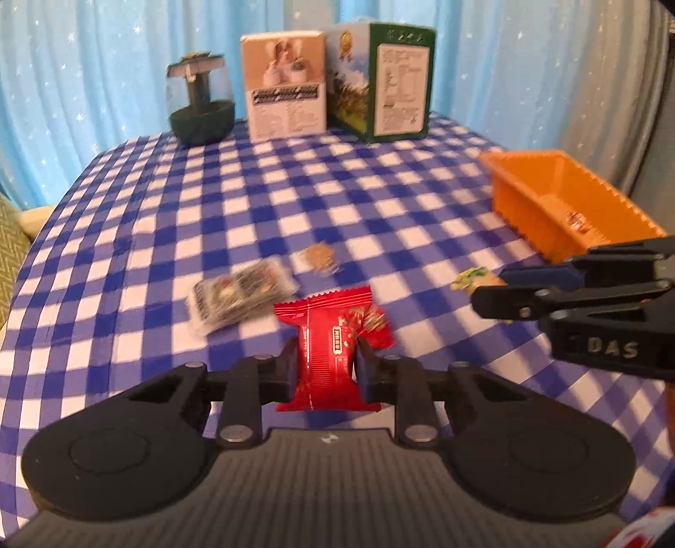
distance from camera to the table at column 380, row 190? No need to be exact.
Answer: 37cm
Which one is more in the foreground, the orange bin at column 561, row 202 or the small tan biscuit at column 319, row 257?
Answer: the small tan biscuit
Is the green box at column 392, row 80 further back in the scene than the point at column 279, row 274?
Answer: yes
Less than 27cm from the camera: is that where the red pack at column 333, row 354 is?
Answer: yes
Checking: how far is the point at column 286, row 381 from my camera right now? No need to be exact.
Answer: 9cm
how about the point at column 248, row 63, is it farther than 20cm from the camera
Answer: yes
